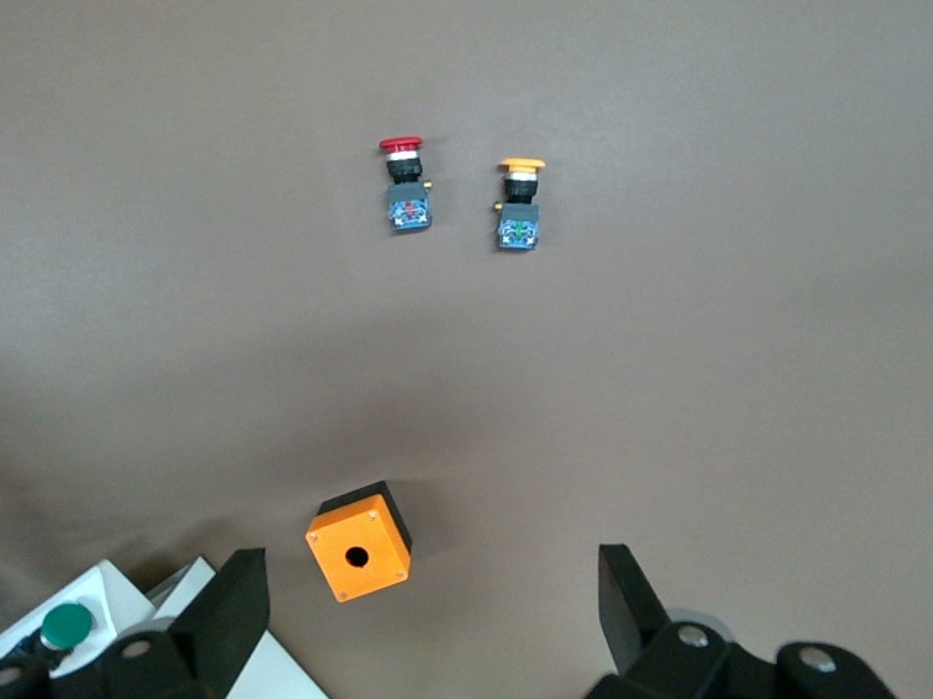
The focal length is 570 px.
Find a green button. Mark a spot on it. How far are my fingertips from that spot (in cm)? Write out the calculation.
Where the fingertips would meet: at (432, 556), depth ≈ 16.4 cm
Green button: at (66, 625), depth ≈ 45.0 cm
Forward = object depth - fingertip depth = 45.0 - 16.4 = 28.6 cm
Right of the fingertips ≈ -31.4 cm
Down from the fingertips ≈ 16.1 cm
Straight-line distance = √(forward² + right² + down²) = √(28.6² + (-31.4)² + 16.1²) = 45.4 cm
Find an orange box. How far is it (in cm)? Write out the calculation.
Location: (357, 538)
Edge pixels: (342, 495), (377, 591)
Size in the image = √((377 - 342)² + (591 - 495)²) = 102 px
Physical size ≈ 9.7 cm
Distance = focal length · physical size / size in the image = 570 · 9.7 / 102 = 54.2 cm
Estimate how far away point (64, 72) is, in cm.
48.6
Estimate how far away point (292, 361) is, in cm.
54.4
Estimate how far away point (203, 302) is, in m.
0.53
